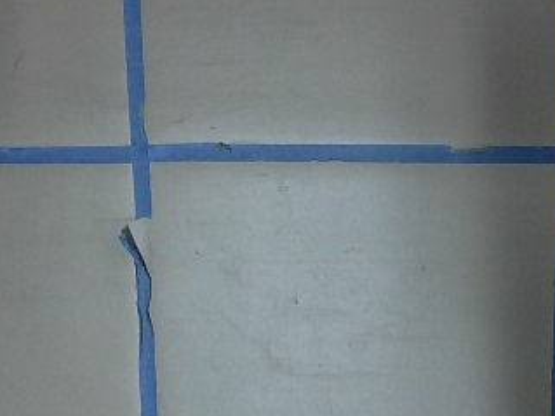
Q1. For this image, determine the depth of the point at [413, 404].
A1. 463 millimeters

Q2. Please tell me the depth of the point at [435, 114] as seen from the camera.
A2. 432 millimeters

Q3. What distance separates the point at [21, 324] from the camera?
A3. 499 millimeters

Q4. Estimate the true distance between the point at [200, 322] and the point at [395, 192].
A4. 137 millimeters

